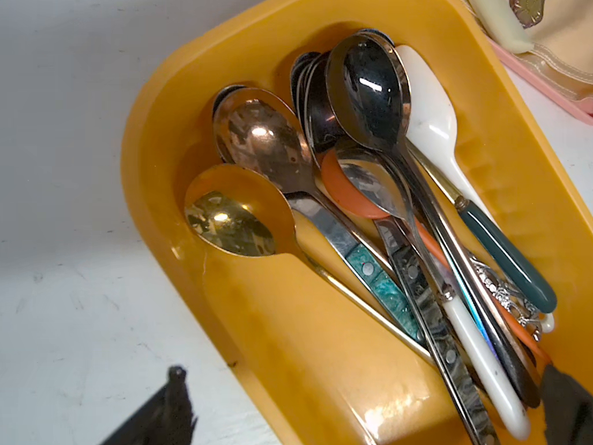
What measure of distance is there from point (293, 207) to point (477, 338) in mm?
117

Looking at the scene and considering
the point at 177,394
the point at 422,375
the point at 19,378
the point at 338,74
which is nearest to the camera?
the point at 177,394

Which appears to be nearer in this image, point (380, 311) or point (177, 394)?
point (177, 394)

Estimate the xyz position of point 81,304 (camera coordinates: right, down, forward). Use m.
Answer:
(-0.094, 0.033, 0.202)

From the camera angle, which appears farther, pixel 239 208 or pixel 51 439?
pixel 51 439

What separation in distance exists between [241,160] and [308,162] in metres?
0.034

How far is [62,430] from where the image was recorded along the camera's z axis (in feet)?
0.659

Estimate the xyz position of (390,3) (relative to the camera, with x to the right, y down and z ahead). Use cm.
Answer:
(4.6, -10.1, 17.6)

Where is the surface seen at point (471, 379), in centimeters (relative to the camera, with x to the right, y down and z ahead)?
(9.4, 7.8, 20.4)

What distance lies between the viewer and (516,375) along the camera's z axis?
0.204 m

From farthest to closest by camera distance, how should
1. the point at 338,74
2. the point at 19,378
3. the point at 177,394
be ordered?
the point at 19,378, the point at 338,74, the point at 177,394

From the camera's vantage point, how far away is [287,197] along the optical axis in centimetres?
20.5

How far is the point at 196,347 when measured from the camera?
20.9 cm

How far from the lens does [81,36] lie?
0.667 ft

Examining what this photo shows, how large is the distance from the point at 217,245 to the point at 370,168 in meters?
0.079

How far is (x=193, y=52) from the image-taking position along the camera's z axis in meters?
0.146

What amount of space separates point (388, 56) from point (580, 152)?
0.588 ft

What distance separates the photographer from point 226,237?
18.0 centimetres

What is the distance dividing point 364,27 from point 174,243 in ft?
0.439

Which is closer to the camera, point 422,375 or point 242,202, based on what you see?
point 242,202

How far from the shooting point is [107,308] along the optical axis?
0.669 feet

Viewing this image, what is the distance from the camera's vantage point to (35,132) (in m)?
0.200

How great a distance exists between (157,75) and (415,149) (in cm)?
12.9
